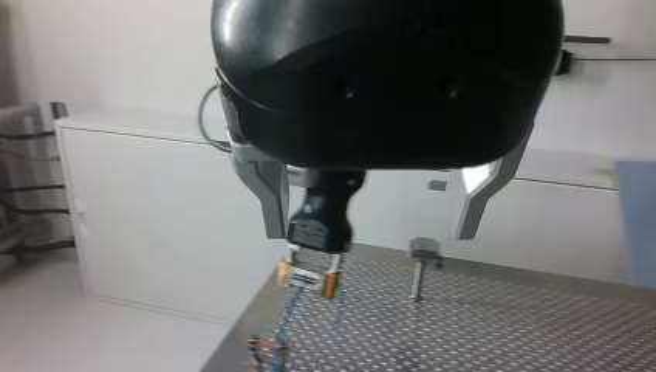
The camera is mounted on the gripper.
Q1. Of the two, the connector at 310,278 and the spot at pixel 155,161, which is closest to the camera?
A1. The connector at 310,278

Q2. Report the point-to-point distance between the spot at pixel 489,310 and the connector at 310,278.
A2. Roughly 36.4 centimetres

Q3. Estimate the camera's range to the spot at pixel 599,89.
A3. Roughly 135.8 centimetres

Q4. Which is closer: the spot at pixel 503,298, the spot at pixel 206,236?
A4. The spot at pixel 503,298

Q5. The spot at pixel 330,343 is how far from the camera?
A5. Roughly 66.6 centimetres

